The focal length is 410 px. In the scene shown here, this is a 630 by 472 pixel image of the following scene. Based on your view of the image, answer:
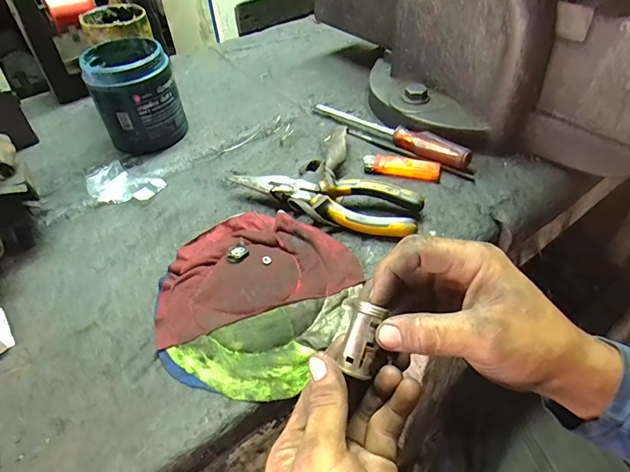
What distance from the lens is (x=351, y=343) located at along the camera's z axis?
10.31 inches

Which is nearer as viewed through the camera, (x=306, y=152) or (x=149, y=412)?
(x=149, y=412)

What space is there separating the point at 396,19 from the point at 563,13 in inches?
7.36

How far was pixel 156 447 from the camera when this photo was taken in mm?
267

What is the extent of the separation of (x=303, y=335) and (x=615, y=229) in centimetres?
107.6

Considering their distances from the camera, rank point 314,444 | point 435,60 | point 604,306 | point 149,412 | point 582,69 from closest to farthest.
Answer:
point 314,444 → point 149,412 → point 582,69 → point 435,60 → point 604,306

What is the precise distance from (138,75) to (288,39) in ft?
1.24

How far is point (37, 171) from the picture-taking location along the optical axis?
470mm

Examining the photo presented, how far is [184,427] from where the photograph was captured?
0.28 meters

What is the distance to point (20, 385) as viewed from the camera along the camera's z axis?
12.03 inches

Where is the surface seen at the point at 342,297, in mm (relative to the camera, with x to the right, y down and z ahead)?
(22, 50, 332)

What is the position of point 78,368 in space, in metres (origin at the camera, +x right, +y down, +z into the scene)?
(-0.179, 0.101, 0.313)

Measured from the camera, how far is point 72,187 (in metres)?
0.45

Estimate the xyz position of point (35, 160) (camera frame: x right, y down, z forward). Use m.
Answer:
(-0.330, -0.089, 0.488)

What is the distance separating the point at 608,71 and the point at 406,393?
32.5 cm

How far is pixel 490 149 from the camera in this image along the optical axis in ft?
1.48

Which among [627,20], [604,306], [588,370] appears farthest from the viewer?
[604,306]

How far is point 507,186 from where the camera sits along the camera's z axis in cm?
42.0

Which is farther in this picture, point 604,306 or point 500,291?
point 604,306

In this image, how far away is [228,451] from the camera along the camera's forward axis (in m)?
0.29

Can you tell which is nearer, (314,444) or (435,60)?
(314,444)

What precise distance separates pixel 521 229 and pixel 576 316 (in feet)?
3.44

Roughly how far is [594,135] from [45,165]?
0.58m
